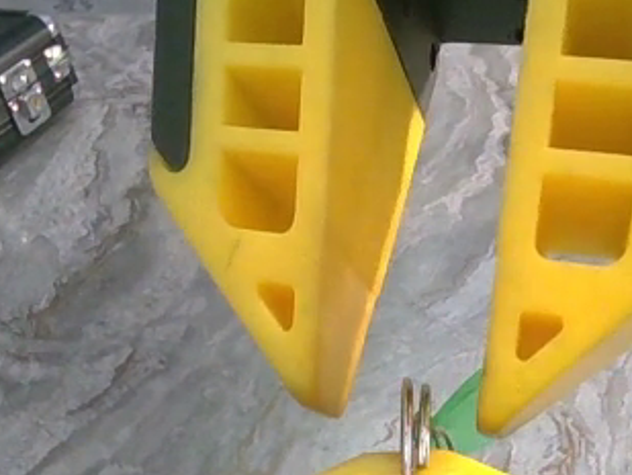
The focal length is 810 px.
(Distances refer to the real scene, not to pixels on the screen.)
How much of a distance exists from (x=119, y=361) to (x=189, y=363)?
0.032 meters

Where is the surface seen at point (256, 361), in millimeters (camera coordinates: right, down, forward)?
(-25, 53, 354)

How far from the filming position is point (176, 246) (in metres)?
0.422

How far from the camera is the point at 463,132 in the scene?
46.9 centimetres

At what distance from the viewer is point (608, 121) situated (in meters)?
0.092

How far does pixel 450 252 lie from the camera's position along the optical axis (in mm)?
390

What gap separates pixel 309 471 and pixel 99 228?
0.660 ft

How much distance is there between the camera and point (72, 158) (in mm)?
503

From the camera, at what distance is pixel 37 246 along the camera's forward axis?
438mm

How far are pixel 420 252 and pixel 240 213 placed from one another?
29.2cm

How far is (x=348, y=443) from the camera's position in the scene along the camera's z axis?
31.4 cm

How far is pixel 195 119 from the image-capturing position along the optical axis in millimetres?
106

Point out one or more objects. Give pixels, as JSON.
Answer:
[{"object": "keyring", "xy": [416, 426]}, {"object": "green key", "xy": [457, 414]}]

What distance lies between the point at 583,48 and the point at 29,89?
0.453m

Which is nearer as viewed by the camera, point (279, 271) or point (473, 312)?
point (279, 271)

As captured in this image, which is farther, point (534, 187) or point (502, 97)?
point (502, 97)

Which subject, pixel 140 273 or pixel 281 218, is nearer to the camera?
pixel 281 218

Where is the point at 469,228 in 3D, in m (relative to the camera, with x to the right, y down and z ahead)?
(0.078, -0.005, 0.402)
